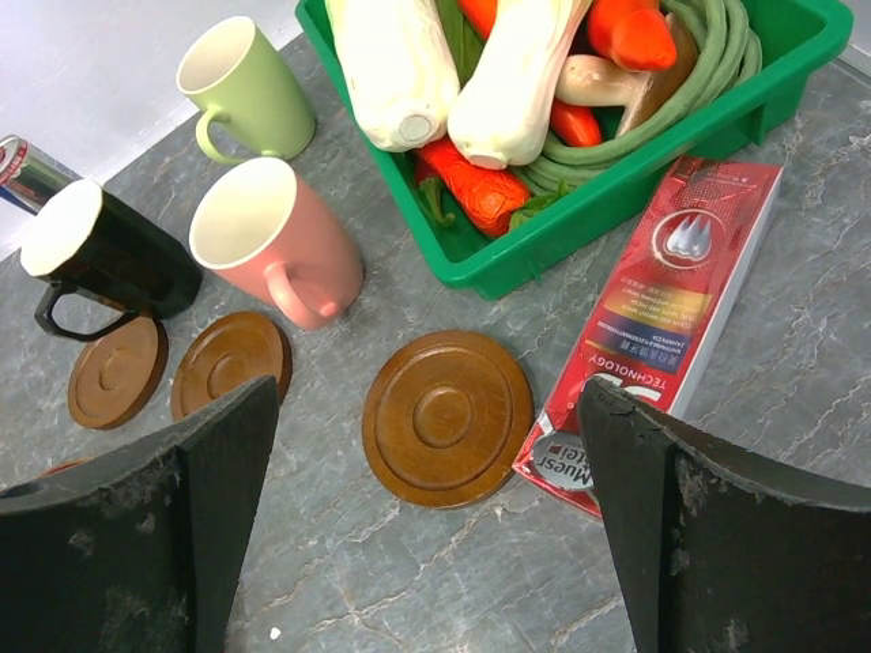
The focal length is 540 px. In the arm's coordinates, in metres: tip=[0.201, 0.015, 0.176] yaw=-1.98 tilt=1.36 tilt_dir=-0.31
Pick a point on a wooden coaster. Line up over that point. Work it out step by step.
Wooden coaster: pixel (444, 415)
Where the gripper would land: (540, 473)
Offset right in the image ≈ -0.062 m
Offset up in the image ≈ 0.045 m
Image right, in the arm's axes = (cos(yaw), sin(yaw)) = (cos(-1.98), sin(-1.98)) = (-0.398, -0.917)
Image up, in the arm's axes = (-sin(yaw), cos(yaw)) = (0.917, -0.398)
Move = offset right × image right + offset up × image up = -0.062 × (-0.398, -0.917) + 0.045 × (0.917, -0.398) = (0.066, 0.039) m
Target = tip + move = (0.201, 0.015) + (0.066, 0.039) = (0.267, 0.054) m
Length of the move = √(0.066² + 0.039²) = 0.077 m
Lined up to begin with (within 0.02 m)? 0.077 ≥ 0.02, so no
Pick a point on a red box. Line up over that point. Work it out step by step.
Red box: pixel (667, 313)
Where the gripper would land: (540, 473)
Offset right in the image ≈ 0.071 m
Offset up in the image ≈ 0.070 m
Image right, in the arm's axes = (cos(yaw), sin(yaw)) = (cos(-1.98), sin(-1.98)) = (-0.398, -0.917)
Image up, in the arm's axes = (-sin(yaw), cos(yaw)) = (0.917, -0.398)
Move = offset right × image right + offset up × image up = 0.071 × (-0.398, -0.917) + 0.070 × (0.917, -0.398) = (0.036, -0.093) m
Target = tip + move = (0.201, 0.015) + (0.036, -0.093) = (0.237, -0.078) m
Length of the move = √(0.036² + (-0.093)²) = 0.100 m
Lined up to begin with (within 0.02 m)? 0.100 ≥ 0.02, so no
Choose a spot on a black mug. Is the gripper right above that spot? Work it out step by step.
Black mug: pixel (104, 259)
Where the gripper would land: (540, 473)
Offset right in the image ≈ -0.296 m
Offset up in the image ≈ 0.172 m
Image right, in the arm's axes = (cos(yaw), sin(yaw)) = (cos(-1.98), sin(-1.98)) = (-0.398, -0.917)
Image up, in the arm's axes = (-sin(yaw), cos(yaw)) = (0.917, -0.398)
Move = offset right × image right + offset up × image up = -0.296 × (-0.398, -0.917) + 0.172 × (0.917, -0.398) = (0.276, 0.203) m
Target = tip + move = (0.201, 0.015) + (0.276, 0.203) = (0.477, 0.218) m
Length of the move = √(0.276² + 0.203²) = 0.343 m
Lined up (within 0.02 m)? 0.343 ≥ 0.02, so no
